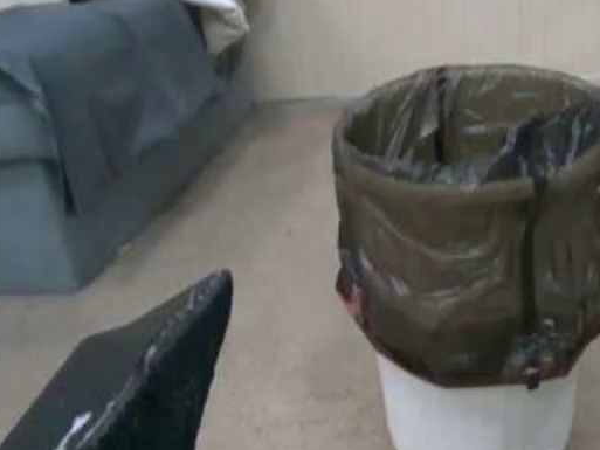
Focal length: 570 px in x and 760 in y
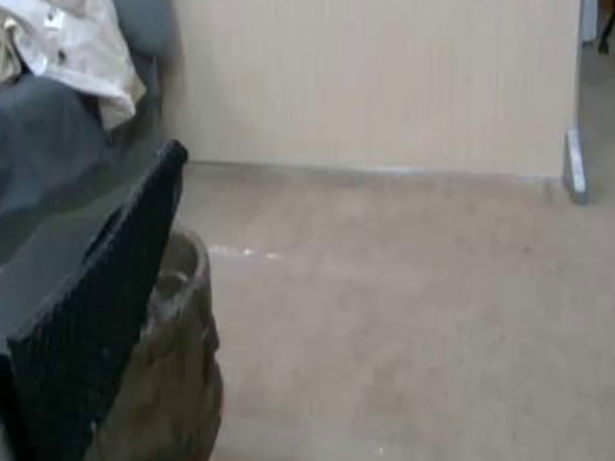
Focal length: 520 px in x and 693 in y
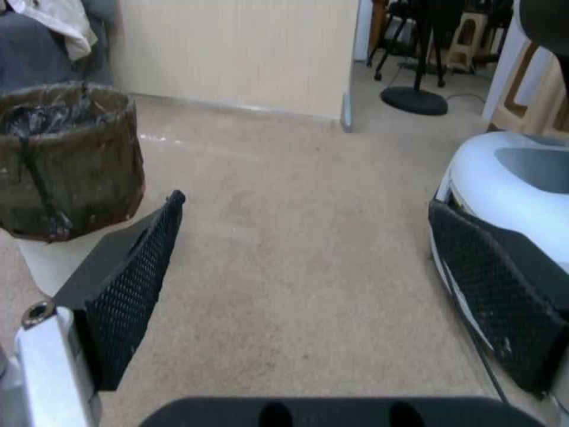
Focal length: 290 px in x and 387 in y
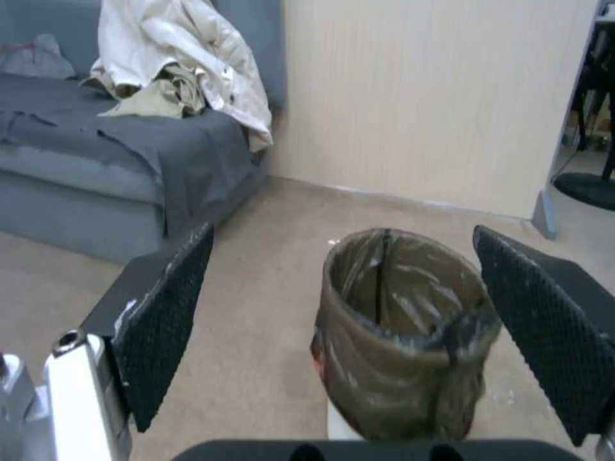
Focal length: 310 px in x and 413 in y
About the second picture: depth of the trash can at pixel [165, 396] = 51.1 centimeters
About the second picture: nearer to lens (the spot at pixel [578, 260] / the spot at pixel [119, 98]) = The spot at pixel [578, 260]
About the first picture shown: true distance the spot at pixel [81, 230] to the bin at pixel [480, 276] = 69.8 centimeters
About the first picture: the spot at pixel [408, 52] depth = 142.0 centimeters
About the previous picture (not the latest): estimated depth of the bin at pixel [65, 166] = 43.3 centimeters
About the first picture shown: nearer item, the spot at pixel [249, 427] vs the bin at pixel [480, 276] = The bin at pixel [480, 276]
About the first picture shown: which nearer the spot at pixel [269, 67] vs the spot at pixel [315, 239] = The spot at pixel [315, 239]
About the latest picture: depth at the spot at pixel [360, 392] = 39.1 centimeters
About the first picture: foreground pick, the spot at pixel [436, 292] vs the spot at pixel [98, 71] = The spot at pixel [436, 292]
